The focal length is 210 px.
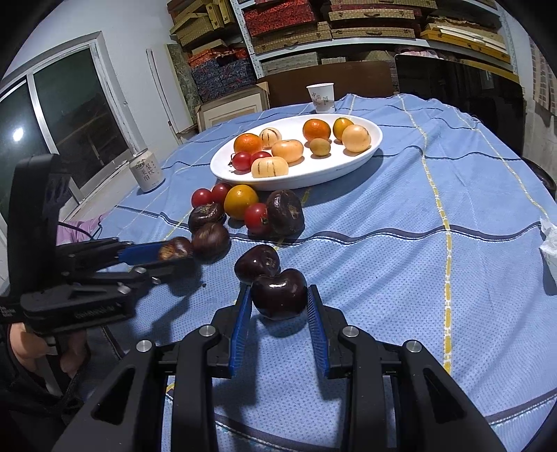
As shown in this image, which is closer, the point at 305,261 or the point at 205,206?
the point at 305,261

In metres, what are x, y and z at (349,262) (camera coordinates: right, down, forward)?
(0.052, 0.019, 0.154)

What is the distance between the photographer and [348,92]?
3.532 feet

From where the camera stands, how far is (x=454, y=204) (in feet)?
0.521

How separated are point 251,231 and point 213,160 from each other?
166 mm

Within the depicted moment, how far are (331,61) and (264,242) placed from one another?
1448mm

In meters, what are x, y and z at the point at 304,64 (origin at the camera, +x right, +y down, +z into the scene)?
(0.164, -1.150, 1.081)

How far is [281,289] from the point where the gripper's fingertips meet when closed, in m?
0.018

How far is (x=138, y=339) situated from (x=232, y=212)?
158 mm

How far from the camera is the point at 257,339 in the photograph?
128mm

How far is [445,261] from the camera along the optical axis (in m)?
0.125

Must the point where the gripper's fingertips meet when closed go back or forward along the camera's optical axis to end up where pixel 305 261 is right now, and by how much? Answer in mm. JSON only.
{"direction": "forward", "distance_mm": 37}

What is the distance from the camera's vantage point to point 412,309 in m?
0.112

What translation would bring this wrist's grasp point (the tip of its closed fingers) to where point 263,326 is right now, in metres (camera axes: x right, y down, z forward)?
(-0.012, 0.023, 0.005)

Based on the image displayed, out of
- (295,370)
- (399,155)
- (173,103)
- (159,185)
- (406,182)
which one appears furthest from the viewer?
(173,103)

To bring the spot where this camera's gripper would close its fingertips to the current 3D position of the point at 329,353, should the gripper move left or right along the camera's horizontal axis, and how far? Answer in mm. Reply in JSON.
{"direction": "right", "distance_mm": 17}

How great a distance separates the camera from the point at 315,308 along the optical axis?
0.318 feet

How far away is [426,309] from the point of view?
10.8cm

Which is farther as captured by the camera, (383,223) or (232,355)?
(383,223)

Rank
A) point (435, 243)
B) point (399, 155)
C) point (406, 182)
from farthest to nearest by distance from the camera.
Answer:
point (399, 155) → point (406, 182) → point (435, 243)

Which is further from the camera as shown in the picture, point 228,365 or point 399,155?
point 399,155

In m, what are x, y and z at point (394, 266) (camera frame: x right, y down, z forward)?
(0.083, 0.021, 0.139)

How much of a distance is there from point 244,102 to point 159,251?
1.490 metres

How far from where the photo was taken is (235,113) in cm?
136.5

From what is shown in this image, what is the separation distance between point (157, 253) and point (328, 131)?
288 mm

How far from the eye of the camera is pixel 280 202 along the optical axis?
176mm

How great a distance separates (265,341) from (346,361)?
74mm
